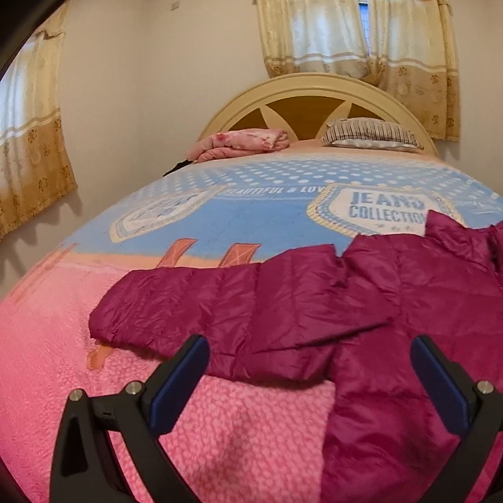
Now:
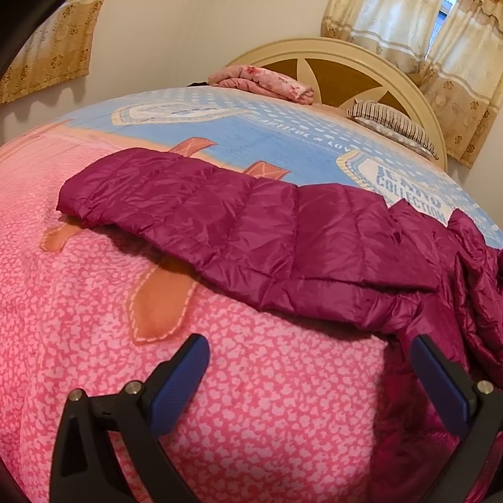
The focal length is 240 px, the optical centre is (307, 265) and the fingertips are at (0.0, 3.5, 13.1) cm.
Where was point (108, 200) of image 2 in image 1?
[124, 324]
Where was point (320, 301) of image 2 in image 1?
[267, 368]
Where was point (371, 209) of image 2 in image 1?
[311, 269]
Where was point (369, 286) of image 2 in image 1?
[303, 346]
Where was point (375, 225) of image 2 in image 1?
[311, 286]
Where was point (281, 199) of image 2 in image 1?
[244, 285]
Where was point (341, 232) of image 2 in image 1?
[280, 305]
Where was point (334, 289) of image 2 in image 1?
[276, 356]
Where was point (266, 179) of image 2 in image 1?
[234, 266]
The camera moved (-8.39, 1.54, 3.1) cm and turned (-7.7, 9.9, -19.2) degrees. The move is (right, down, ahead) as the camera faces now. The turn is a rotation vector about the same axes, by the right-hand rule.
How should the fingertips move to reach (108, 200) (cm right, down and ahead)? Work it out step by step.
In image 1: (124, 324)
Lens distortion: too large to triangulate
Depth by eye ≈ 12.8 cm
Right of the camera ≈ -14.9 cm
Down from the camera ≈ -4.8 cm
Offset = (right, down, depth) - fingertips = (-14.9, -4.8, 12.8) - (0.0, 3.5, 13.1) = (-14.9, -8.3, -0.3) cm
Between the fingers? no
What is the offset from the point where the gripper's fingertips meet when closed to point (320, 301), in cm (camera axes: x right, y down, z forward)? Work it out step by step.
In image 1: (267, 368)
Lens distortion: small
With the camera's turn undone = (267, 368) rotated by (7.7, -9.9, 19.2) degrees = (199, 311)
Shift in x = 199 - 320 = -121 px
Pixels from centre = 199 - 307 = -108 px
Depth = (focal length · move right - pixels from centre · move ahead) / shift = (240 · (-8.39) - (-108) · 3.1) / (-121) = (-2013.6 - (-334.8)) / (-121) = -1678.8 / (-121) = 13.9 cm
Right of the camera = (x - centre x) · depth / focal length = (320 - 307) · 13.9 / 240 = 0.8 cm
Down from the camera = (y - centre y) · depth / focal length = (301 - 265) · 13.9 / 240 = 2.1 cm
Offset = (right, down, depth) - fingertips = (0.8, 2.1, 13.9) - (0.0, 3.5, 13.1) = (0.8, -1.4, 0.8) cm
Between the fingers? maybe
